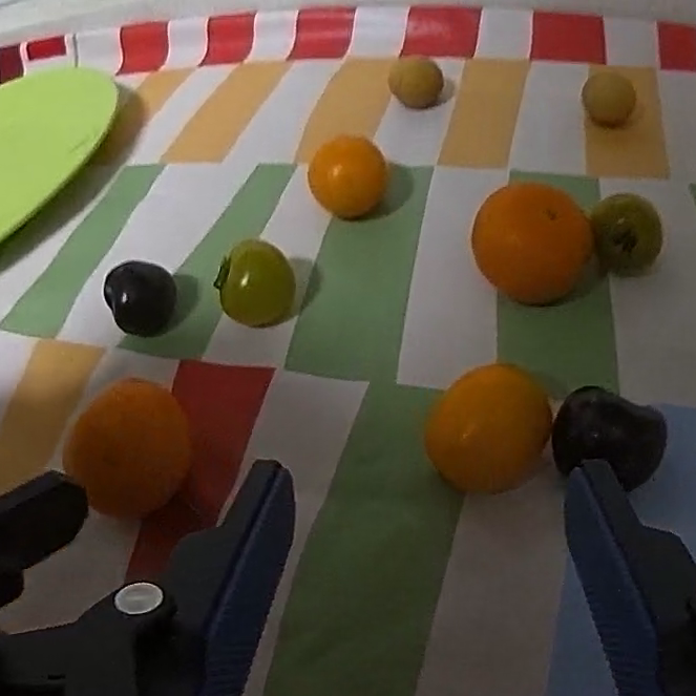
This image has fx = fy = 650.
Sliding the mid-sized orange at pixel (487, 426) over to the green tomato at pixel (257, 281) would move it in the image in this vertical direction: up.
In the image, the dark plum is, relative to the small orange at pixel (349, 173), on the right.
The way the mid-sized orange at pixel (487, 426) must go, vertically in the frame, to land at the small orange at pixel (349, 173) is up.
The vertical direction in the picture that takes the small orange at pixel (349, 173) to the dark plum is down.
Left/right direction to push the green tomato at pixel (257, 281) to the mid-sized orange at pixel (487, 426): right.
If the small orange at pixel (349, 173) were picked up and set down at the largest orange at pixel (530, 241), it would have traveled across the image to the right.
Pushing the mid-sized orange at pixel (487, 426) to the small orange at pixel (349, 173) moves it, in depth from the camera, farther
